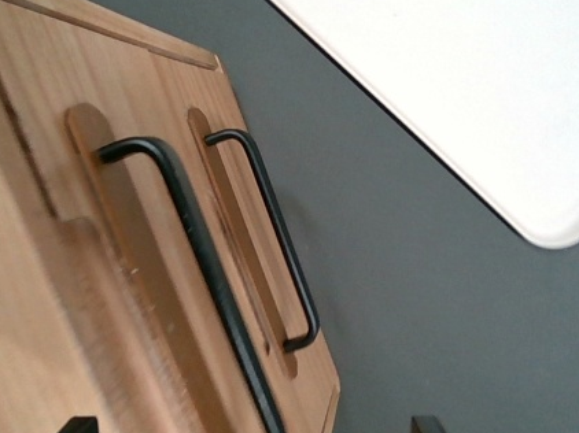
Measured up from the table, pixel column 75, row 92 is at 0.281 m.
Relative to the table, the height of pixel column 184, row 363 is 0.288 m.
